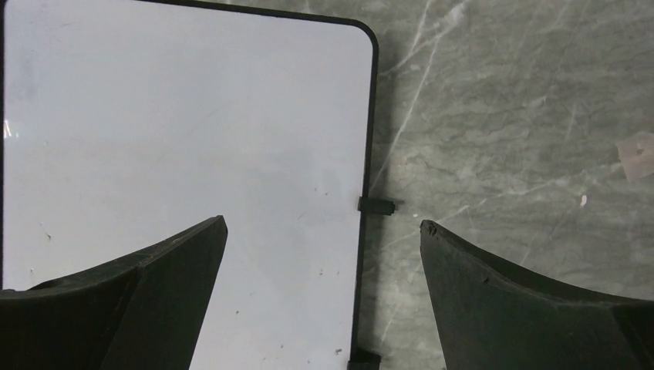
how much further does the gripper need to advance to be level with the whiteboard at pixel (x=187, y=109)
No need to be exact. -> Roughly 14cm
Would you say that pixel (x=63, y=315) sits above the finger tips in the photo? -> No
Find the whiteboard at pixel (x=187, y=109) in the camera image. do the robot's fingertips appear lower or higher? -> Lower
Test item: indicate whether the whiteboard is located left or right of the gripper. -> Left
